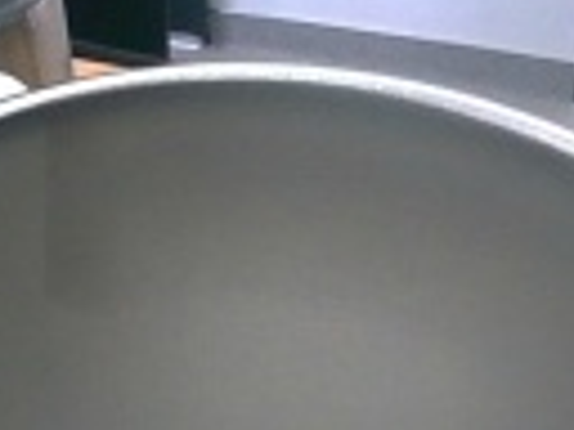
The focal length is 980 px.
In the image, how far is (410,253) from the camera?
0.099 meters

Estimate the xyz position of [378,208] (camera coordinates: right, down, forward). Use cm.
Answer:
(0.9, 0.0, 9.8)

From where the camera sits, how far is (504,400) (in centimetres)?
9.9

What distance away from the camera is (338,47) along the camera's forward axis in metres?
2.145

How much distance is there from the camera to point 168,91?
0.094m

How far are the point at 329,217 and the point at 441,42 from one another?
6.564 feet

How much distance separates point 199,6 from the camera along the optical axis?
2208mm

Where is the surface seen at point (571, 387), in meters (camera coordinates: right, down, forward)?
(0.026, 0.016, 0.095)

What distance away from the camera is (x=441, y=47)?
2.051m

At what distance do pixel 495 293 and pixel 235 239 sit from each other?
0.026m

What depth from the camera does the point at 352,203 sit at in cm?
9.9

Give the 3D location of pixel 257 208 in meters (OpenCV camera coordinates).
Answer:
(-0.003, -0.001, 0.099)

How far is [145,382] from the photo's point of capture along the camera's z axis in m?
0.106

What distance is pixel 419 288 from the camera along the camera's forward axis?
10.0cm
